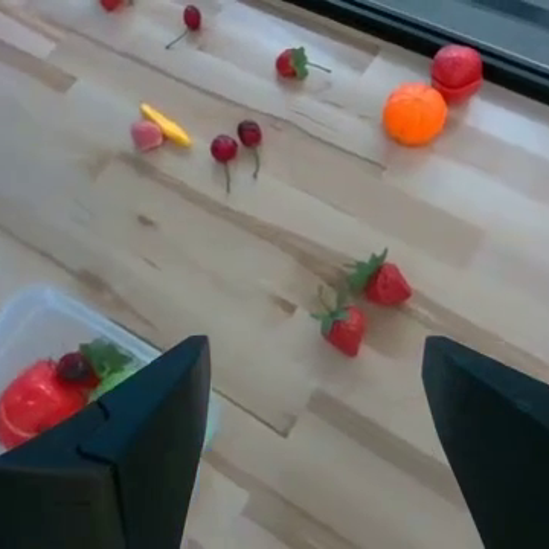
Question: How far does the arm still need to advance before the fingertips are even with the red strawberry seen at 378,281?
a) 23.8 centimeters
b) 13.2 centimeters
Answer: a

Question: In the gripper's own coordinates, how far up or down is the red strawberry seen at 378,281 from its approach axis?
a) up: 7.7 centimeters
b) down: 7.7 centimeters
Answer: b

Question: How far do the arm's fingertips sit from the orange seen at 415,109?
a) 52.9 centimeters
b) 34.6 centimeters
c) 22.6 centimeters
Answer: b

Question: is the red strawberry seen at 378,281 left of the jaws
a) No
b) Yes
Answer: a

